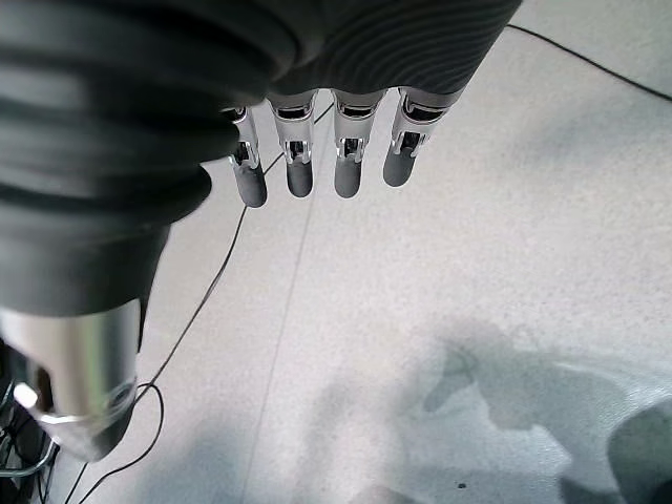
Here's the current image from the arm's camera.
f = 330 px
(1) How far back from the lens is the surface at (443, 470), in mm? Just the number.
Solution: 429
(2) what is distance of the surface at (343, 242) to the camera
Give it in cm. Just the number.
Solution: 61.1
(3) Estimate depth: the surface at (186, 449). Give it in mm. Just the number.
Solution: 635
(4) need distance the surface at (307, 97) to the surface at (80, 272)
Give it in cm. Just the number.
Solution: 8.2
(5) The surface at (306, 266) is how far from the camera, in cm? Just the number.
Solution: 63.7
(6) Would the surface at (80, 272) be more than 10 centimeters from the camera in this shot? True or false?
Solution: false
